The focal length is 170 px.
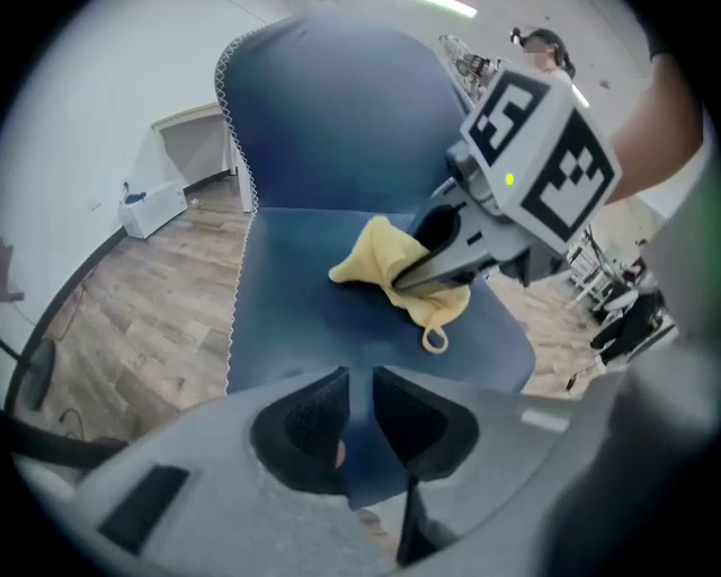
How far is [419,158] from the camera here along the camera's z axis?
27.2 cm

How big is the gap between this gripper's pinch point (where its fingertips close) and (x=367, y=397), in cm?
4.1

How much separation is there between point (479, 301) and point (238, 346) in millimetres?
295

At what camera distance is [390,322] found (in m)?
0.168

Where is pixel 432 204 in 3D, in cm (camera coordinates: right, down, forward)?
(7.1, -8.2, 15.6)

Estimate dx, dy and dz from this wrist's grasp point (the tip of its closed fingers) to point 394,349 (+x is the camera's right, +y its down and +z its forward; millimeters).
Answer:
(22, 6, 39)

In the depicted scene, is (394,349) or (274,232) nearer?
(394,349)

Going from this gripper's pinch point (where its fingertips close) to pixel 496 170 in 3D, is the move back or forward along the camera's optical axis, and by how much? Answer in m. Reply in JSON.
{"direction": "back", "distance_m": 0.047}

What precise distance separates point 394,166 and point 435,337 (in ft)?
0.983

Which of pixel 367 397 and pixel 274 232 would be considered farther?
pixel 274 232

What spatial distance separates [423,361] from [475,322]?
10.3 cm

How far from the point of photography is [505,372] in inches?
5.94

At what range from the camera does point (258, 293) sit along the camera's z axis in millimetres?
151

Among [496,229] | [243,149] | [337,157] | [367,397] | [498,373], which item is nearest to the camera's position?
[496,229]

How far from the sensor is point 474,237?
10.7 centimetres

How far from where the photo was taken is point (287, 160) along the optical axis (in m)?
0.217

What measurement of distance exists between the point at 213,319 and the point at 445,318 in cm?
77.6

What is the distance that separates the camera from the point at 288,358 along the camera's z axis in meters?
0.121

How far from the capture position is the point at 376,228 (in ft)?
0.466

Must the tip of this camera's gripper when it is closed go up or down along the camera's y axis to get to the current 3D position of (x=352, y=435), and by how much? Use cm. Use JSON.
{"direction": "down", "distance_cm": 5.2}

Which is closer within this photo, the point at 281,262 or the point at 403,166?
the point at 281,262

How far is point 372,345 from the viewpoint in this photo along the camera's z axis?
14.7 cm

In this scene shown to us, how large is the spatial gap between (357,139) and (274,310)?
0.280 metres

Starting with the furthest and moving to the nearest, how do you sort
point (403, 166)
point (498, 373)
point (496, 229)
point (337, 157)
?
1. point (403, 166)
2. point (337, 157)
3. point (498, 373)
4. point (496, 229)

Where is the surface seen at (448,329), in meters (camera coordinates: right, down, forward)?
(0.099, 0.051, 0.178)

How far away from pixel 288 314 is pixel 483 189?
17.9 centimetres

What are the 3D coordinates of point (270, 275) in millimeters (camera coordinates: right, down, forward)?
(-97, -10, 169)
